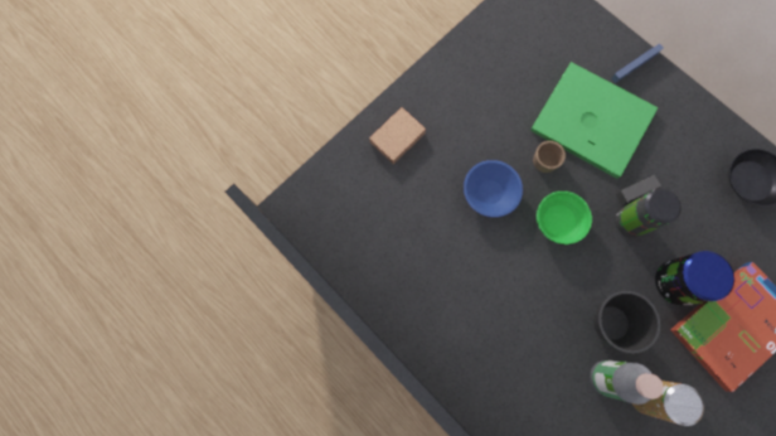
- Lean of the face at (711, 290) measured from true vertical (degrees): 89
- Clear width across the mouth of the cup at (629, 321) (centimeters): 8.4
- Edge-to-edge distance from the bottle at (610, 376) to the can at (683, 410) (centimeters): 1.0
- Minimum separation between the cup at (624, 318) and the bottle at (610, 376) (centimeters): 1.4
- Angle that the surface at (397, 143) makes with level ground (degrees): 1
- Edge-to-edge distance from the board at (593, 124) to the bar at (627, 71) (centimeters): 1.3
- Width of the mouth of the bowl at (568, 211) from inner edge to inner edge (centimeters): 8.5
